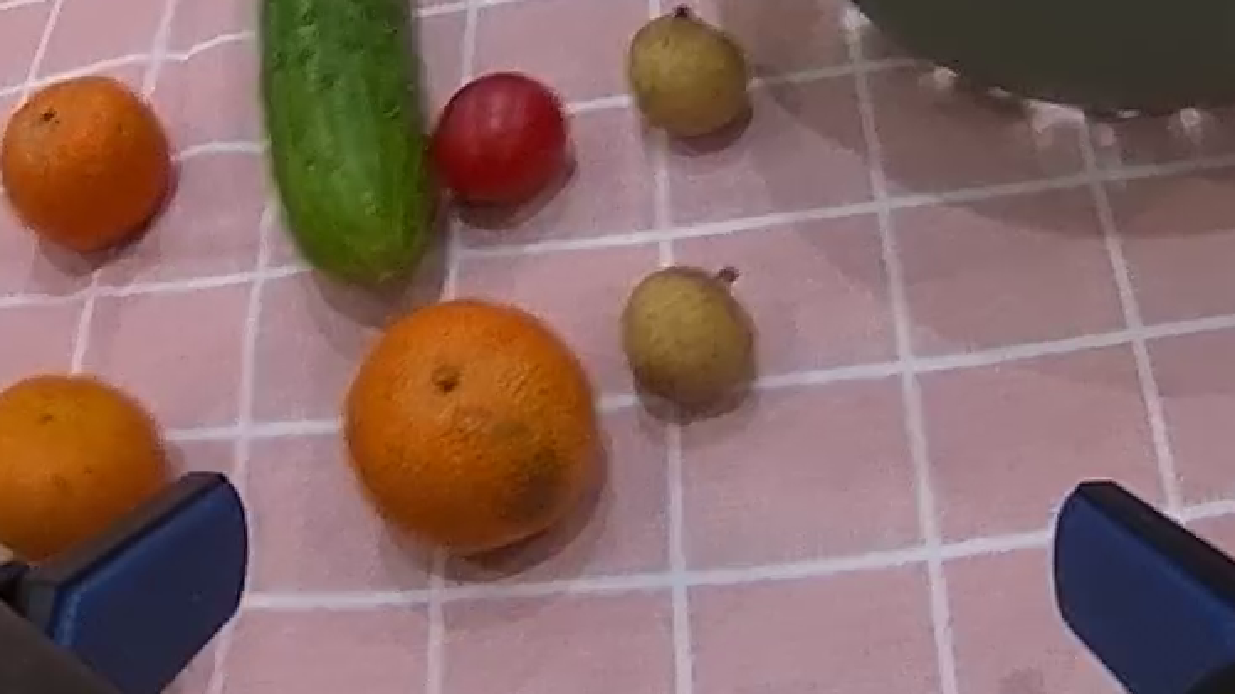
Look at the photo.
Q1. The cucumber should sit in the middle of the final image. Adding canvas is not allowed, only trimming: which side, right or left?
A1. right

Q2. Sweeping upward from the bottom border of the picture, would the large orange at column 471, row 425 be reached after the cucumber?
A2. no

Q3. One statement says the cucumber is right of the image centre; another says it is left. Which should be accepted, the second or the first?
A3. the second

